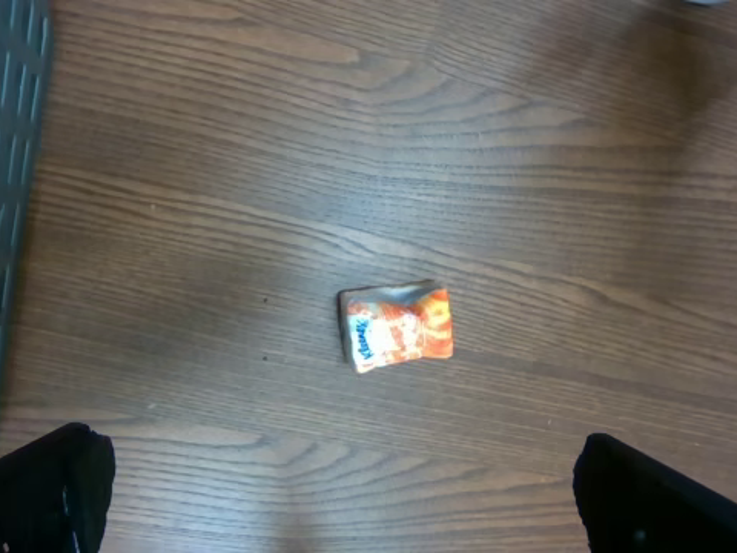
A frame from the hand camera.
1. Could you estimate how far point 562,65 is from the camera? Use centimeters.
37.8 centimeters.
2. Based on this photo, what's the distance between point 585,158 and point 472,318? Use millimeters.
Straight line: 150 millimeters.
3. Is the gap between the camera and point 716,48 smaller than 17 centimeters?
no
